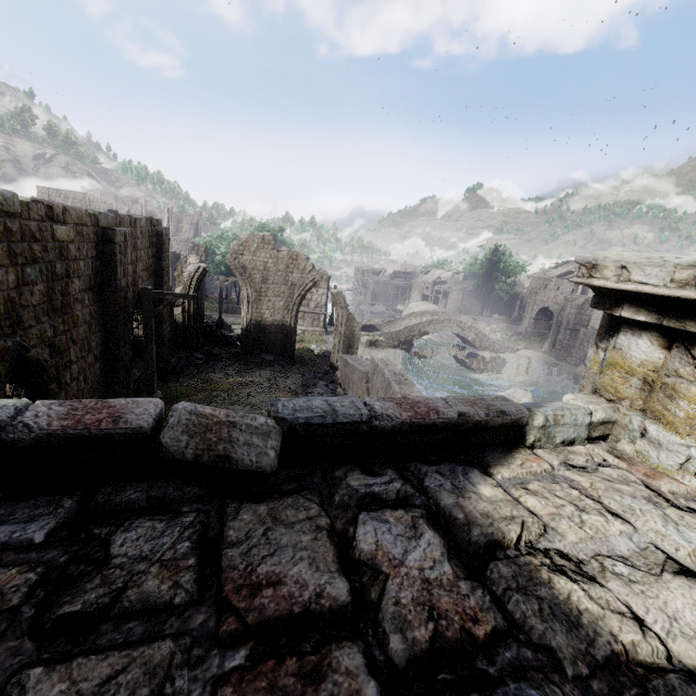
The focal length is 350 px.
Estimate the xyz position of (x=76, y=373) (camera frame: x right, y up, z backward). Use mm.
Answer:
(-6847, -645, -8781)

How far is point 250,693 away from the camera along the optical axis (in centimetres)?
91

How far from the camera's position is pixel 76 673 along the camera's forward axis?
908 millimetres

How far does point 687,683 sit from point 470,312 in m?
74.1

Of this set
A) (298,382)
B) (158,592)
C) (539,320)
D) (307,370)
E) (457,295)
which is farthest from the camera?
(457,295)

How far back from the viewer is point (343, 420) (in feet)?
6.27

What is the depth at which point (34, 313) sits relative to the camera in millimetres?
7082

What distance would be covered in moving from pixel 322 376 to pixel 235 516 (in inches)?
728

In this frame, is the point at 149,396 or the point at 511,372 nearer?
the point at 149,396

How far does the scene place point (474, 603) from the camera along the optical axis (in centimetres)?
124

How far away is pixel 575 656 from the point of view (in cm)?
111

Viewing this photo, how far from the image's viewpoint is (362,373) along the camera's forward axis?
1425cm

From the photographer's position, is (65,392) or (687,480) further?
(65,392)

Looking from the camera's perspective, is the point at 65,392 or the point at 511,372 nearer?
the point at 65,392

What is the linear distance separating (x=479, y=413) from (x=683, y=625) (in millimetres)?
1177

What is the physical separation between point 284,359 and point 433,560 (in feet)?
68.5

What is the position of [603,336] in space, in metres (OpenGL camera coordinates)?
(2.20, 0.10, -3.00)

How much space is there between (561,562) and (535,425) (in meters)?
1.02

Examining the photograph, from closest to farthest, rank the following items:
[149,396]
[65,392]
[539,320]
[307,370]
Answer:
[65,392], [149,396], [307,370], [539,320]

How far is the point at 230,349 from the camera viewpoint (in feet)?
79.0

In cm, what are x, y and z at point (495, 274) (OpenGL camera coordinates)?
(2633, 1312, -6219)

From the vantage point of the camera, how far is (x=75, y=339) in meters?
8.67

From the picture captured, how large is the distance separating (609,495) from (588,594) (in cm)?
86
